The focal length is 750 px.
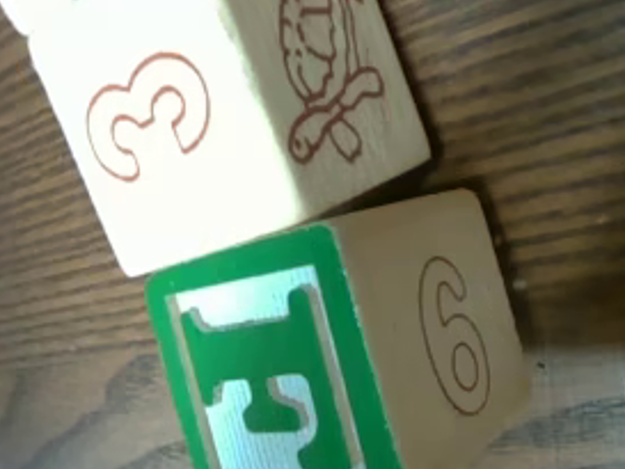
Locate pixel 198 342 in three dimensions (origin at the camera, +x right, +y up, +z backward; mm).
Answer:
(-13, -13, -89)

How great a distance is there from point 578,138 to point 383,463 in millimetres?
45

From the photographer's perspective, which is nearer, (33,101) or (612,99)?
(612,99)

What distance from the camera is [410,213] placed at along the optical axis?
0.086 m

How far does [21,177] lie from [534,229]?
103 mm

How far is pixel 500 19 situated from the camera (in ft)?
0.290

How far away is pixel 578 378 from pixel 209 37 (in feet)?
0.224

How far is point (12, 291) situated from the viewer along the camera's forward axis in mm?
172

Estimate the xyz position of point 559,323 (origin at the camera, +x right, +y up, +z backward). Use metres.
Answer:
(0.035, -0.012, -0.101)

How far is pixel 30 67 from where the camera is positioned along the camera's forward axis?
0.137 metres

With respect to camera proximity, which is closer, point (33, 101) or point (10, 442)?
point (33, 101)

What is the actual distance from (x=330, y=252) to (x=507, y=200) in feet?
0.110

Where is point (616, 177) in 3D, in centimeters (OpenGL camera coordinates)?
(3.8, 0.7, -8.9)

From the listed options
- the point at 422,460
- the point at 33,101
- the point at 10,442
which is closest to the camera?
the point at 422,460

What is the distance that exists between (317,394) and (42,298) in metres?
0.104

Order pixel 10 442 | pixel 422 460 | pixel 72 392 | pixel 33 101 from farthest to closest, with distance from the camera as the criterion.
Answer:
pixel 10 442
pixel 72 392
pixel 33 101
pixel 422 460

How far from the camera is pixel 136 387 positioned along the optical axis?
0.531 ft

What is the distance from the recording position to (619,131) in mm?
86

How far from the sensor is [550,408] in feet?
0.351

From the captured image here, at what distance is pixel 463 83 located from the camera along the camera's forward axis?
0.310 feet

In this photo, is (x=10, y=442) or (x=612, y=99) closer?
(x=612, y=99)

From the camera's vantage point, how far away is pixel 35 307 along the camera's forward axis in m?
0.169
